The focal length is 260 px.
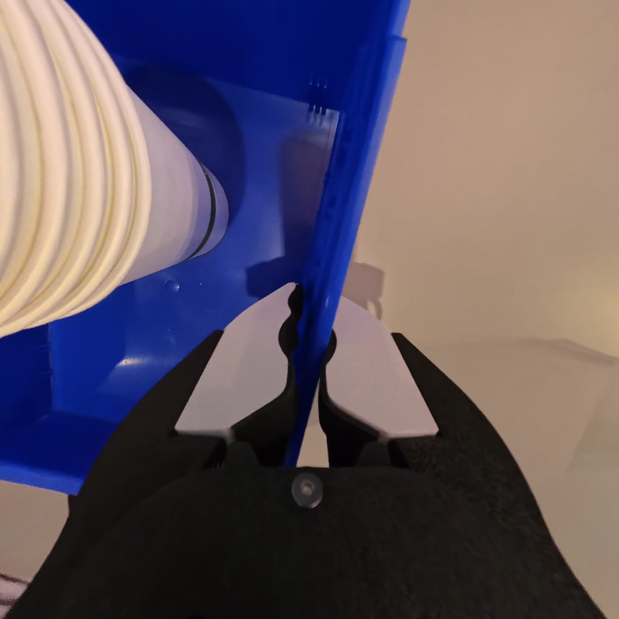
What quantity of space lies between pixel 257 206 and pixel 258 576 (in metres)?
0.17

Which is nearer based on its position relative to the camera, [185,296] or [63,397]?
[185,296]

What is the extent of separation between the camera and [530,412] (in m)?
0.21

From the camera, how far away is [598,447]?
0.22m

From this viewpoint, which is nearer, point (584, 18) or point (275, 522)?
point (275, 522)

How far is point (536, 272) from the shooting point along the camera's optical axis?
0.590ft

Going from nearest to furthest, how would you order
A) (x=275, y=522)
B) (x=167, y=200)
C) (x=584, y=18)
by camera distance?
(x=275, y=522) → (x=167, y=200) → (x=584, y=18)

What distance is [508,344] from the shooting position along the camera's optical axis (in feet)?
0.64

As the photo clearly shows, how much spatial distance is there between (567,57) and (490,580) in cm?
24.5

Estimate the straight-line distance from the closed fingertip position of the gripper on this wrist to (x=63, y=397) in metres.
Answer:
0.23

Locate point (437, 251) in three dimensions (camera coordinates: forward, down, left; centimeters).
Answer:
(17.9, -4.0, -8.8)

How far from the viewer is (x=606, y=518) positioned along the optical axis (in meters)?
0.24

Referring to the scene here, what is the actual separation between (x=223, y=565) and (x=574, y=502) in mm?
342

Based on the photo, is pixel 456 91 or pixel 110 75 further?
pixel 456 91

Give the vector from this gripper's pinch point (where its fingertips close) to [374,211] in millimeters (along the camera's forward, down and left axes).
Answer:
(30, -56, -44)

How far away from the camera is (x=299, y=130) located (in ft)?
0.52

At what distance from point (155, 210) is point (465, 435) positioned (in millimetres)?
107

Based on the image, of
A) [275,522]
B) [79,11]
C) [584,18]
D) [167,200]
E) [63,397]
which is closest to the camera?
[275,522]

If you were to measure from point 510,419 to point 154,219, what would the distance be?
0.28 meters

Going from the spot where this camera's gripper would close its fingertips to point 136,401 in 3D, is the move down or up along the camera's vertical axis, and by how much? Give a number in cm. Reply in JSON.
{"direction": "down", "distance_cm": 8.6}

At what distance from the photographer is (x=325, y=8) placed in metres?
0.10

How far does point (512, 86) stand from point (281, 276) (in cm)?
17.8

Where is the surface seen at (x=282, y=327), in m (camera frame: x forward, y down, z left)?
(0.095, 0.007, 0.010)

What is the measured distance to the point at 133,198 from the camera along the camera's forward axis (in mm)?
65

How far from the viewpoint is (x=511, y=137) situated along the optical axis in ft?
0.52

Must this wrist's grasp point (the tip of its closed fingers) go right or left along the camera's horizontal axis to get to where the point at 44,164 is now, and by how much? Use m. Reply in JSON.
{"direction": "left", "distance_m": 0.048}

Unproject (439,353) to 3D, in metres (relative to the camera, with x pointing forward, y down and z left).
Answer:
(0.198, 0.033, -0.099)
